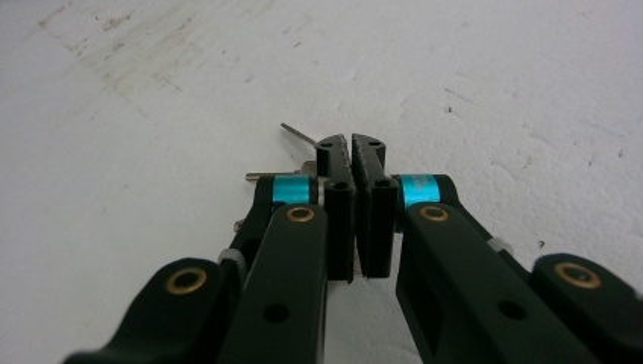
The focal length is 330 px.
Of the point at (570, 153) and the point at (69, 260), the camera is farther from the point at (69, 260).
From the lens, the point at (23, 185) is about 17.3 centimetres away.
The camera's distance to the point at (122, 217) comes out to 14.9 centimetres.
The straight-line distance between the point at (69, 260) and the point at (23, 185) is 6.3 centimetres.
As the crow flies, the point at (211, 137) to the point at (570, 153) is 15.0 centimetres.
